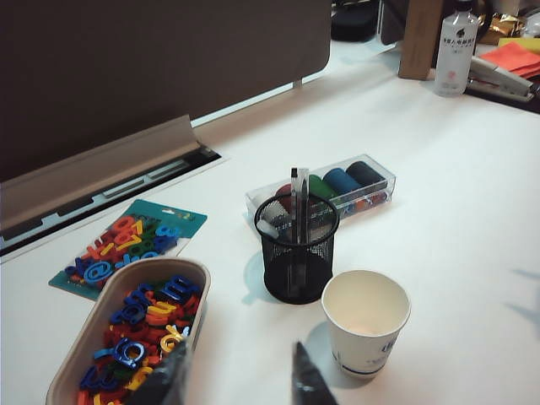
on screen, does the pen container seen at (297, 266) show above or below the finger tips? Above.
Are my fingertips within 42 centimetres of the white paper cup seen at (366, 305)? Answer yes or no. Yes.
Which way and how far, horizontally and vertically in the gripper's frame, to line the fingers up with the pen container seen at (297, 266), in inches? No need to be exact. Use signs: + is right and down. (1, 7)
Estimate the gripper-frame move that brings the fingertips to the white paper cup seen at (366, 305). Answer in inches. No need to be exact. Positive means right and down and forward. (4, 8, 9)
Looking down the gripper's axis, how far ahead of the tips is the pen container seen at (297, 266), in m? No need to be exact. 0.26
